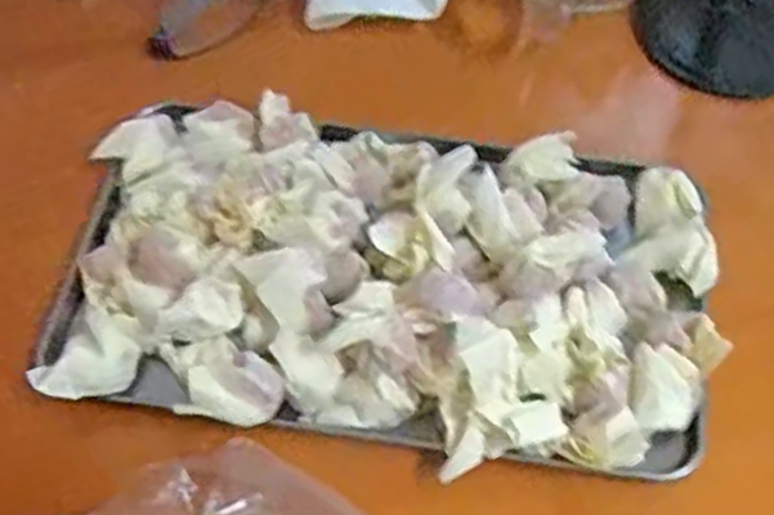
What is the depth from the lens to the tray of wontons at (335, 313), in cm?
37.1
